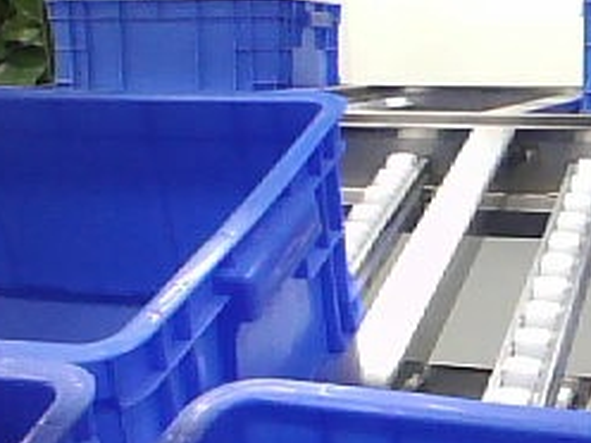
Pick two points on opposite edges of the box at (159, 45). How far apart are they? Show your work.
Real size: about 47.0 cm
Opposite edges: (56, 45), (337, 45)
Size in pixels = 337 - 56 = 281 px
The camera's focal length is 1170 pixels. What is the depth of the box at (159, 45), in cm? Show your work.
Depth = focal length * real size / size in pixels = 1170 * 47.0 / 281 = 195.7 cm
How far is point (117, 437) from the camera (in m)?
0.504
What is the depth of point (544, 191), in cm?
108.8
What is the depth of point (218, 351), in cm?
58.5
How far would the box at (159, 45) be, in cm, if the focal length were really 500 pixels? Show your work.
Depth = focal length * real size / size in pixels = 500 * 47.0 / 281 = 83.6 cm
